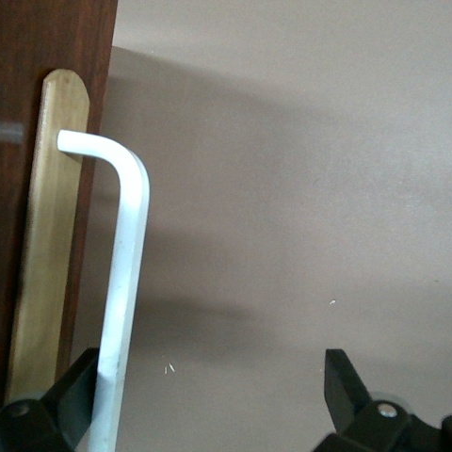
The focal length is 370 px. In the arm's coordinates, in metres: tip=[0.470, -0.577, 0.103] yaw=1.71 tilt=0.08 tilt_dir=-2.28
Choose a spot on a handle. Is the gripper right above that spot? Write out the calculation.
Handle: pixel (125, 273)
Spot straight below the gripper: (235, 309)
Offset right in the image: about -0.024 m
Offset up in the image: about 0.049 m
Image right, in the arm's axes = (cos(yaw), sin(yaw)) = (cos(1.71), sin(1.71)) = (-0.139, 0.990)
Image up, in the arm's axes = (-sin(yaw), cos(yaw)) = (-0.990, -0.139)
Move = offset right * image right + offset up * image up = -0.024 * (-0.139, 0.990) + 0.049 * (-0.990, -0.139) = (-0.045, -0.031) m
Goal = tip + move = (0.470, -0.577) + (-0.045, -0.031) = (0.425, -0.608) m
Distance to move = sqrt((-0.045)^2 + (-0.031)^2) = 0.055 m
Lined up (within 0.02 m)? 0.055 >= 0.02, so no
